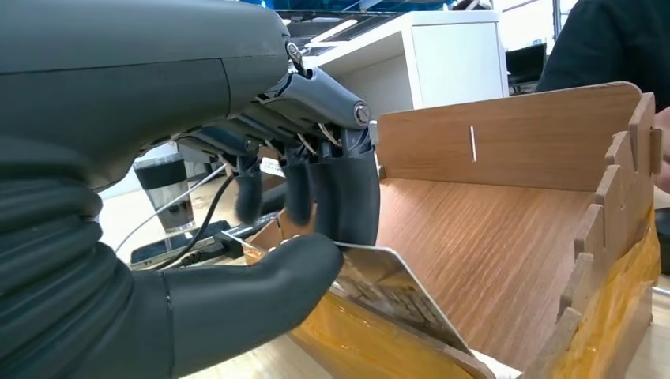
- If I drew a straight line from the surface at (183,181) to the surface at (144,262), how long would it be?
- around 8.2in
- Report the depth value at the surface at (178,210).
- around 24.7in
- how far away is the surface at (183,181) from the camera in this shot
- around 24.6in
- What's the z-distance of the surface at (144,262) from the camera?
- around 17.8in
